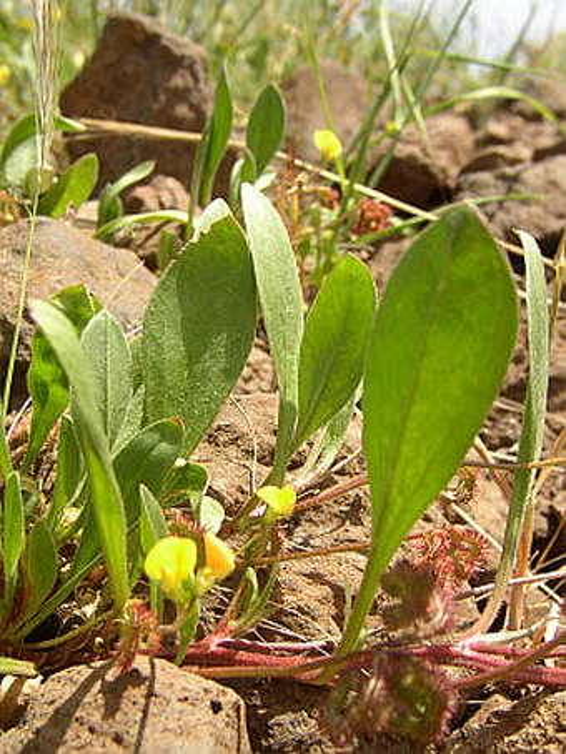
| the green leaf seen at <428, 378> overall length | 0.062 m |
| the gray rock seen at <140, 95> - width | 0.047 m |
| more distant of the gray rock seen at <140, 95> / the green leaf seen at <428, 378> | The gray rock |
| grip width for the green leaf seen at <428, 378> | 0.018 m |
